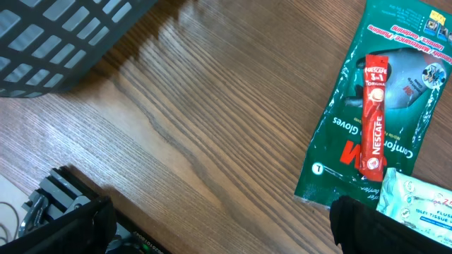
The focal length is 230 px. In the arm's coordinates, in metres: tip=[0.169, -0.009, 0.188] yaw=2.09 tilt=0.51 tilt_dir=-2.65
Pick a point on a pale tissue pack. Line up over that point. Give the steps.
Pale tissue pack: pixel (414, 202)
Where the gripper would land: (223, 161)
Offset right in the image: about 0.225 m
Offset up in the image: about -0.042 m
Image right, in the arm's axes = (cos(yaw), sin(yaw)) = (cos(2.09), sin(2.09)) = (-0.496, 0.868)
Image up, in the arm's axes = (-sin(yaw), cos(yaw)) = (-0.868, -0.496)
Move = offset right * image right + offset up * image up = 0.225 * (-0.496, 0.868) + (-0.042) * (-0.868, -0.496) = (-0.075, 0.216) m
Goal = tip + move = (0.169, -0.009) + (-0.075, 0.216) = (0.094, 0.207) m
Length of the move = sqrt((-0.075)^2 + 0.216^2) = 0.229 m
Lined up before moving (within 0.02 m)? 0.229 >= 0.02, so no
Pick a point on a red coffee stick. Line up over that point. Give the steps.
Red coffee stick: pixel (376, 70)
Where the gripper would land: (223, 161)
Offset right in the image: about 0.188 m
Offset up in the image: about 0.116 m
Image right, in the arm's axes = (cos(yaw), sin(yaw)) = (cos(2.09), sin(2.09)) = (-0.496, 0.868)
Image up, in the arm's axes = (-sin(yaw), cos(yaw)) = (-0.868, -0.496)
Move = offset right * image right + offset up * image up = 0.188 * (-0.496, 0.868) + 0.116 * (-0.868, -0.496) = (-0.194, 0.106) m
Goal = tip + move = (0.169, -0.009) + (-0.194, 0.106) = (-0.025, 0.097) m
Length of the move = sqrt((-0.194)^2 + 0.106^2) = 0.221 m
Lined up before moving (within 0.02 m)? 0.221 >= 0.02, so no
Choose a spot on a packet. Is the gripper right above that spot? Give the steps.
Packet: pixel (402, 32)
Where the gripper would land: (223, 161)
Offset right in the image: about 0.225 m
Offset up in the image: about 0.166 m
Image right, in the arm's axes = (cos(yaw), sin(yaw)) = (cos(2.09), sin(2.09)) = (-0.496, 0.868)
Image up, in the arm's axes = (-sin(yaw), cos(yaw)) = (-0.868, -0.496)
Move = offset right * image right + offset up * image up = 0.225 * (-0.496, 0.868) + 0.166 * (-0.868, -0.496) = (-0.256, 0.113) m
Goal = tip + move = (0.169, -0.009) + (-0.256, 0.113) = (-0.087, 0.104) m
Length of the move = sqrt((-0.256)^2 + 0.113^2) = 0.280 m
Lined up (within 0.02 m)? 0.280 >= 0.02, so no
